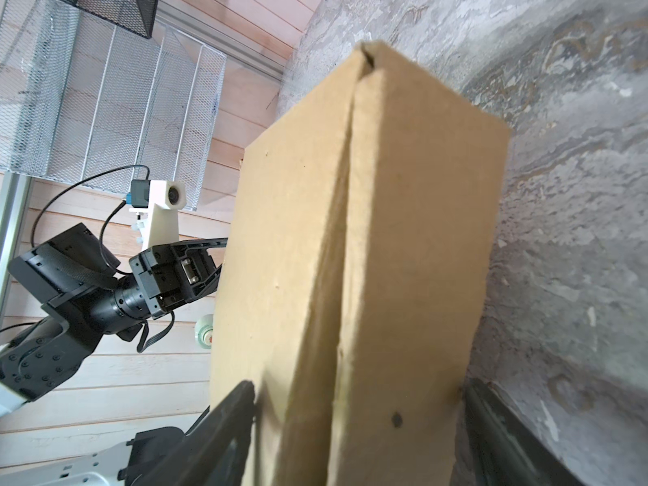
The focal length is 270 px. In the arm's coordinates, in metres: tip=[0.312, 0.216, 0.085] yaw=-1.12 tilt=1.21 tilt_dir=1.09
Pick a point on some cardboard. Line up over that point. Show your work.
Cardboard: pixel (351, 292)
Where the gripper would land: (354, 394)
Error right in the image ≈ 0.031 m
Error up in the image ≈ 0.026 m
Image right, in the arm's axes = (cos(yaw), sin(yaw)) = (cos(-1.12), sin(-1.12)) = (0.436, -0.900)
Image up, in the arm's axes = (-sin(yaw), cos(yaw)) = (0.900, 0.436)
Move = error right * image right + error up * image up = 0.031 * (0.436, -0.900) + 0.026 * (0.900, 0.436) = (0.037, -0.017) m
Target = tip + move = (0.312, 0.216) + (0.037, -0.017) = (0.349, 0.199) m
Distance to move = sqrt(0.037^2 + (-0.017)^2) = 0.041 m
Already lined up (within 0.02 m)? 0.041 >= 0.02, so no
